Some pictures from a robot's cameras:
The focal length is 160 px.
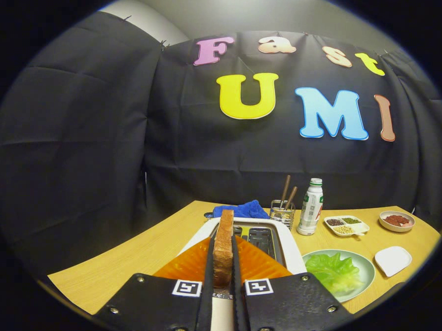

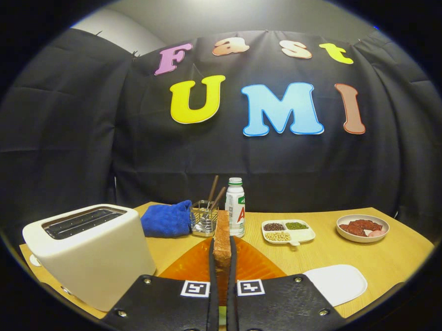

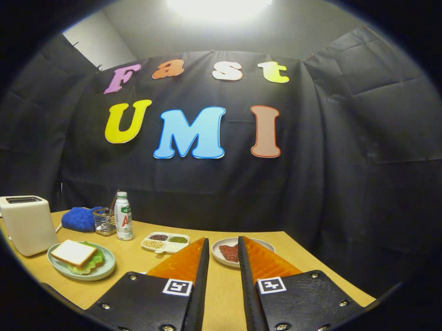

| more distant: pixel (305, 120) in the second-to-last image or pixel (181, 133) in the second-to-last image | pixel (181, 133) in the second-to-last image |
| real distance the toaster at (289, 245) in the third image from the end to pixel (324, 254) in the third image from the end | 23 centimeters |
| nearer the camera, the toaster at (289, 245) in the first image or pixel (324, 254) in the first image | the toaster at (289, 245) in the first image |
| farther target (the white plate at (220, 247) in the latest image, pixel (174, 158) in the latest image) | pixel (174, 158) in the latest image |
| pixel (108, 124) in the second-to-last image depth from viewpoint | 85 centimeters |
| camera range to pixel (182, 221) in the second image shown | 43 centimeters |
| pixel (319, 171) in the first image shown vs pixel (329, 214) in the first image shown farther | pixel (319, 171) in the first image shown |
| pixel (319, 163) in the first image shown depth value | 61 centimeters |
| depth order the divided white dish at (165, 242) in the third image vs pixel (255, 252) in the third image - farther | the divided white dish at (165, 242) in the third image |
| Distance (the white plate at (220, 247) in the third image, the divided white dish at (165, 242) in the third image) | 18 centimeters |
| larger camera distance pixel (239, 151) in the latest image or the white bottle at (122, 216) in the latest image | pixel (239, 151) in the latest image |
